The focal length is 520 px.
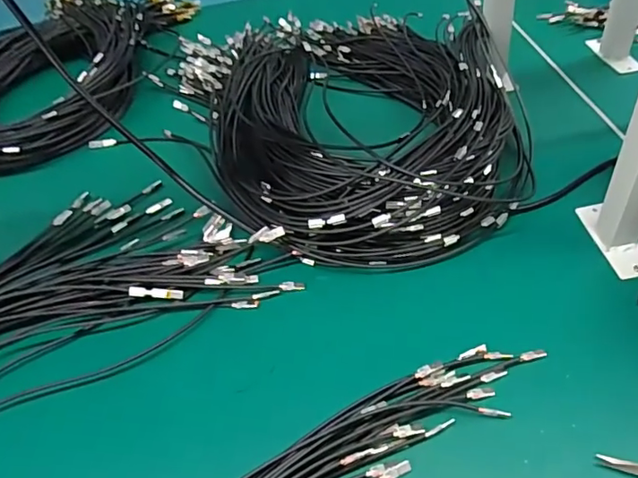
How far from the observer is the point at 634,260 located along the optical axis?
0.453 meters

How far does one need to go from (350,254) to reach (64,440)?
29.3cm

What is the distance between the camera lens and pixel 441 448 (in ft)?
1.213

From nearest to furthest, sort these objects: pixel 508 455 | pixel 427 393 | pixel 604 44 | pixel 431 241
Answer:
pixel 508 455 < pixel 427 393 < pixel 431 241 < pixel 604 44

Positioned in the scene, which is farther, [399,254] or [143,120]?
[143,120]

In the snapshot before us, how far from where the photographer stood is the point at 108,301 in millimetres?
542

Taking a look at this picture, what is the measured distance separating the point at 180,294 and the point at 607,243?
0.415 meters

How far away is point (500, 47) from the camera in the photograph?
0.656 meters

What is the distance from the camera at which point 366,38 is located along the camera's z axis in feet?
2.520

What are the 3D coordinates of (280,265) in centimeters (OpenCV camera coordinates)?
(-3.5, 2.8, 53.5)

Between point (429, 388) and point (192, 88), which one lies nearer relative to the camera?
point (429, 388)

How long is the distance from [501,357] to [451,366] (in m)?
0.043

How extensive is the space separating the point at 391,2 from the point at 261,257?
69.0 cm

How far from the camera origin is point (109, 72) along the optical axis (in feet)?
2.692

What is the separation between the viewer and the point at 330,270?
0.523 meters

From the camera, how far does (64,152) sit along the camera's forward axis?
2.482ft

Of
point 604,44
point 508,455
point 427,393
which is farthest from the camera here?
point 604,44

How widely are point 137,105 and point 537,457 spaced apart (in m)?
0.711

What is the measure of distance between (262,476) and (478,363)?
0.614 feet

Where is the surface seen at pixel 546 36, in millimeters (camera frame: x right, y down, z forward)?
(349, -310, 770)

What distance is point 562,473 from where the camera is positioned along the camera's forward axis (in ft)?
1.124

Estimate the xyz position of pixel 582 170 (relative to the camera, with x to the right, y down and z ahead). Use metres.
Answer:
(0.287, -0.074, 0.533)

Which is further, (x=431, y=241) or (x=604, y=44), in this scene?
(x=604, y=44)
